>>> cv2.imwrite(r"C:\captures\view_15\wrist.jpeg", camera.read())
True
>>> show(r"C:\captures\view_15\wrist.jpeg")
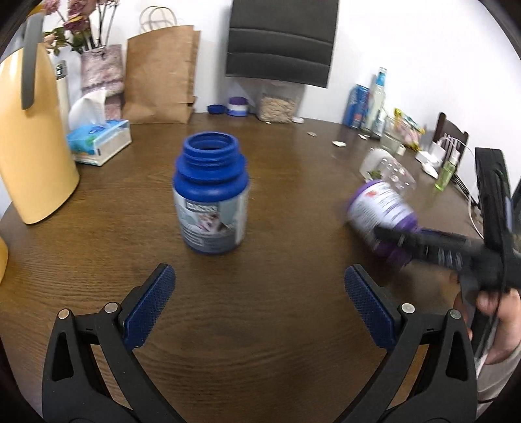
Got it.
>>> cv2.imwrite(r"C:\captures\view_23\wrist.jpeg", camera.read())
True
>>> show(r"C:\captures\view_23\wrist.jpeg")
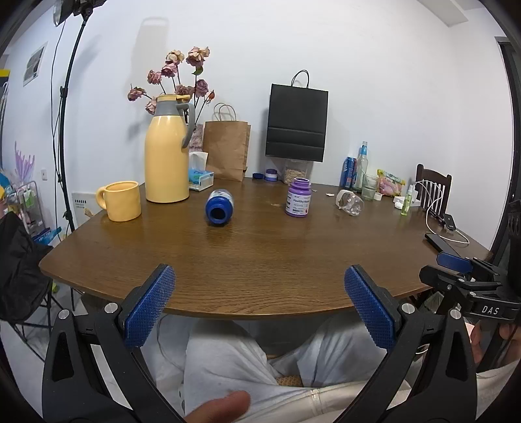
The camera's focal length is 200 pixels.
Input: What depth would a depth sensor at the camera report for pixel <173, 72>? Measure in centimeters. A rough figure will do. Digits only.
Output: 56
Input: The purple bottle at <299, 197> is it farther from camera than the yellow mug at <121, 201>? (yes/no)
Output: Yes
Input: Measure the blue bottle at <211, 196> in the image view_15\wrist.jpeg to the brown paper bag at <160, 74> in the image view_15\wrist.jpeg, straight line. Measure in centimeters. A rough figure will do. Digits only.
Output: 44
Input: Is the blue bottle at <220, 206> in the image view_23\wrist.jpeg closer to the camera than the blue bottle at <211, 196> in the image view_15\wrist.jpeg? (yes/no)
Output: No
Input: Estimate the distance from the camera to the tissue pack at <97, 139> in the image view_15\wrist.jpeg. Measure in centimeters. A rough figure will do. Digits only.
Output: 24
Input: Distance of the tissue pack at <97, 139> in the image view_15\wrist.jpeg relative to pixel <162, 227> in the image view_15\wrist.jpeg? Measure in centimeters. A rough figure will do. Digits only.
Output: 22
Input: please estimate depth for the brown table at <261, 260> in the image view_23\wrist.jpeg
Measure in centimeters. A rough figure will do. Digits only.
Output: 33
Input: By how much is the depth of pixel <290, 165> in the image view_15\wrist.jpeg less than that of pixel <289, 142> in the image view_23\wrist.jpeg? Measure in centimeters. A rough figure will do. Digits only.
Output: 47
